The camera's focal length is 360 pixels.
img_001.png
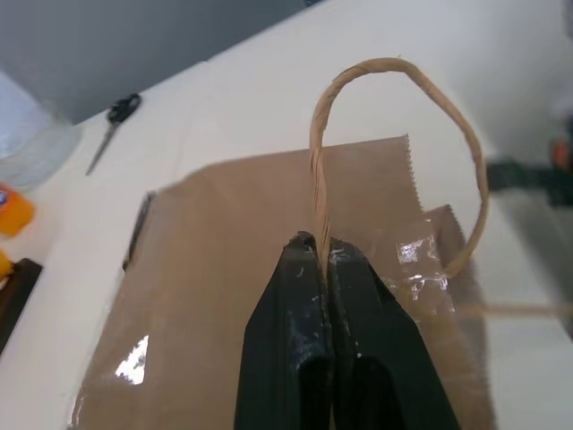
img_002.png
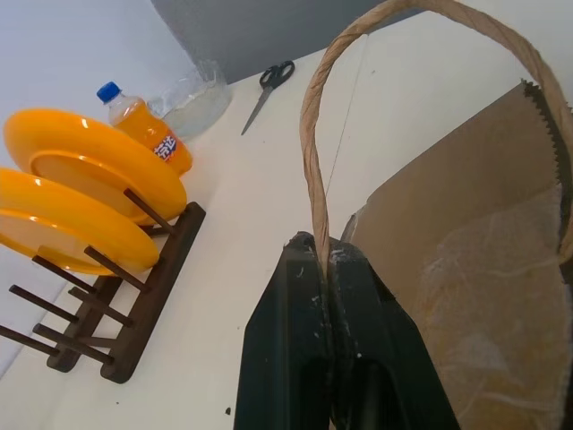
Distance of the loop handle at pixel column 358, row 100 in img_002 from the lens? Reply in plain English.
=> Somewhere near 41.6 cm.
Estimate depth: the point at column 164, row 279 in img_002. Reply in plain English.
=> Somewhere near 36.1 cm.
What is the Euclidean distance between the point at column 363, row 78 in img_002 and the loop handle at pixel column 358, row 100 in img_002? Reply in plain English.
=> roughly 4.5 cm
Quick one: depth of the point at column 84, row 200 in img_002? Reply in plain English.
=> The point at column 84, row 200 in img_002 sits about 28.6 cm away.
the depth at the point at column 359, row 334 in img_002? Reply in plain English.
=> 6.0 cm, roughly.
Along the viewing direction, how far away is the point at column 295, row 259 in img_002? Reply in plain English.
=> 7.7 cm or so.
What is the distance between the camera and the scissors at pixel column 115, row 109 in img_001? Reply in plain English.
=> Somewhere near 55.7 cm.
